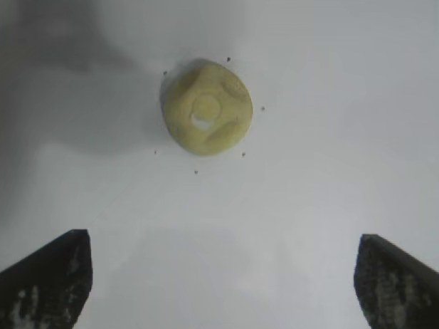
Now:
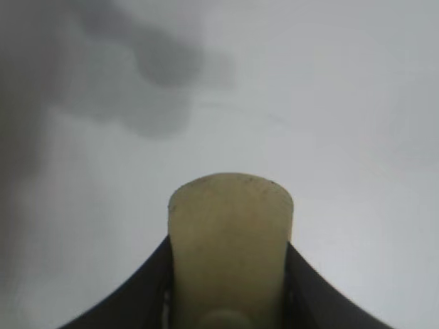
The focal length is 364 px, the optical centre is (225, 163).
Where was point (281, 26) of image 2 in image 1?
out of view
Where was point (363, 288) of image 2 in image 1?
[321, 137]
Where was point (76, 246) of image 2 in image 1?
[19, 120]
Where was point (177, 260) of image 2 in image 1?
on the gripper
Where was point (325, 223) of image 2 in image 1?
[276, 72]
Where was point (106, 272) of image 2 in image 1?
[53, 144]
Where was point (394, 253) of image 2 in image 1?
[350, 96]
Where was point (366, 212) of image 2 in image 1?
[318, 56]
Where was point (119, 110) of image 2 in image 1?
out of view
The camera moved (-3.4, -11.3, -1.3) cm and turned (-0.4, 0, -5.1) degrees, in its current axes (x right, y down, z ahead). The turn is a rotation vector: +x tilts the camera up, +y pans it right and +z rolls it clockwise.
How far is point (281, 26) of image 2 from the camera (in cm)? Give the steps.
In image 1: out of view, so can't triangulate
Depth ≈ 27.8 cm
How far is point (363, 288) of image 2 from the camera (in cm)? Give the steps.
In image 1: (321, 137)
Lens distortion: small
Without the rotation = (321, 137) rotated by (0.4, 0, 5.1) degrees = (323, 143)
Parallax in y = 143 - 288 = -145 px
Pixels from centre = 143 - 163 = -20 px
Depth = (focal length · move down - pixels from centre · move ahead) / parallax = (364 · (-11.3) - (-20) · (-1.3)) / (-145) = (-4113.2 - 26) / (-145) = -4139.2 / (-145) = 28.5 cm
